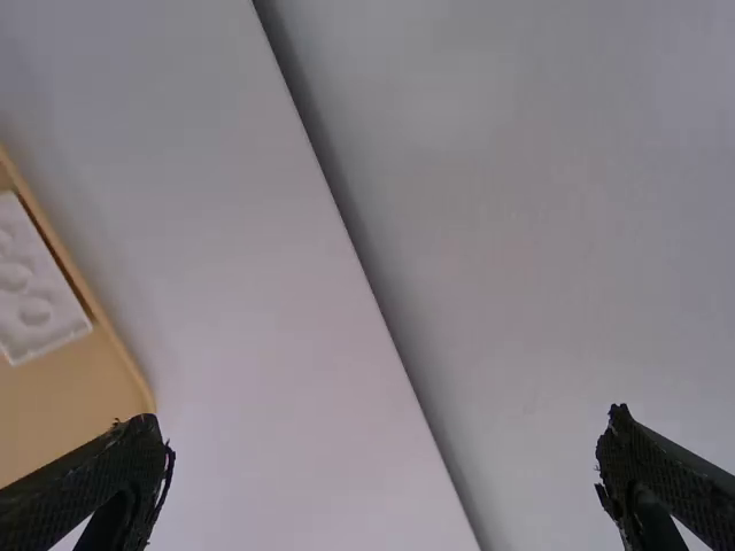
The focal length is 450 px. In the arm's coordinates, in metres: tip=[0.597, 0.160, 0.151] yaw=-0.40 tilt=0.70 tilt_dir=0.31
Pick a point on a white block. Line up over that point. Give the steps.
White block: pixel (41, 315)
Going straight down, the gripper lands at: (206, 339)
Gap right in the picture ~ -0.070 m
Gap up in the picture ~ 0.018 m
Picture right, in the arm's axes = (cos(yaw), sin(yaw)) = (cos(-0.40), sin(-0.40)) = (0.921, -0.389)
Picture up, in the arm's axes = (-sin(yaw), cos(yaw)) = (0.389, 0.921)
Move = gap right * picture right + gap up * picture up = -0.070 * (0.921, -0.389) + 0.018 * (0.389, 0.921) = (-0.057, 0.044) m
Goal = tip + move = (0.597, 0.160) + (-0.057, 0.044) = (0.540, 0.204) m
Distance to move = sqrt((-0.057)**2 + 0.044**2) = 0.072 m
Already lined up (within 0.02 m)? 0.072 >= 0.02, so no
